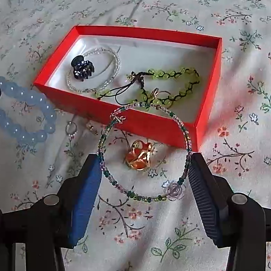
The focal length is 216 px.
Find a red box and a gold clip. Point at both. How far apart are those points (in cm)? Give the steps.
Red box: at (145, 30), depth ~ 21.2 cm
Gold clip: at (139, 155), depth ~ 19.2 cm
Gap across the image ~ 12.2 cm
Depth gap = 21.2 - 19.2 = 2.0 cm
Total distance = sqrt(gap across the image**2 + depth gap**2) = sqrt(12.2**2 + 2.0**2) = 12.4 cm
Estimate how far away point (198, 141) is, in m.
0.170
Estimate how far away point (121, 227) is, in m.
0.169
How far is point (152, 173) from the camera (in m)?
0.192
